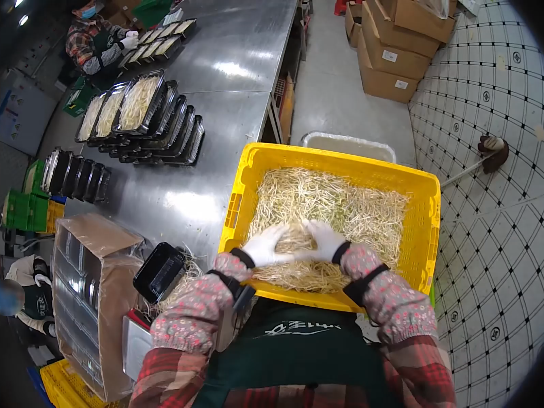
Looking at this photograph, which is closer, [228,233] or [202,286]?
[202,286]

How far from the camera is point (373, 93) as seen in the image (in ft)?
4.93

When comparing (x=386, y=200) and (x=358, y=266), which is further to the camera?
(x=386, y=200)

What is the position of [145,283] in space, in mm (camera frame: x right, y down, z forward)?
(-391, 251, 532)

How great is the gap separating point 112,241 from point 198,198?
0.34 meters

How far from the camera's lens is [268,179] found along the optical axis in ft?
2.30

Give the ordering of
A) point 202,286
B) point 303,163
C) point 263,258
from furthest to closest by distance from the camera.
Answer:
point 303,163 > point 263,258 > point 202,286

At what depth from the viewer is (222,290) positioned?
0.39 meters

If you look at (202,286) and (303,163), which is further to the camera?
(303,163)

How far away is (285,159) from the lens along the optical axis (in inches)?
24.19

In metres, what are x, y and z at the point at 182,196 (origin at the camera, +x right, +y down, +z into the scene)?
(-0.295, -0.026, 0.646)

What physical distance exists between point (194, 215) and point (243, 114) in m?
0.38

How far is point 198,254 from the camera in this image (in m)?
0.61

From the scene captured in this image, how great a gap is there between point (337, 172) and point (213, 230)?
0.43 metres

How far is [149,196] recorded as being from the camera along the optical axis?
67.5 centimetres

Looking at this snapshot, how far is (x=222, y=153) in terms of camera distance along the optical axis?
0.66m

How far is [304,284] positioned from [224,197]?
340 mm

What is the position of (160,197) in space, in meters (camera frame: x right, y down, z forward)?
(-0.397, -0.024, 0.669)

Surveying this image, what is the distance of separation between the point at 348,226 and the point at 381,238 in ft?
0.41

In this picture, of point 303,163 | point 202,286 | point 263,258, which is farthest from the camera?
point 303,163

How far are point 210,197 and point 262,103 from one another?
0.37 metres

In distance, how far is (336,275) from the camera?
549 mm

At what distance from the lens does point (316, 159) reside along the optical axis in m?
0.57
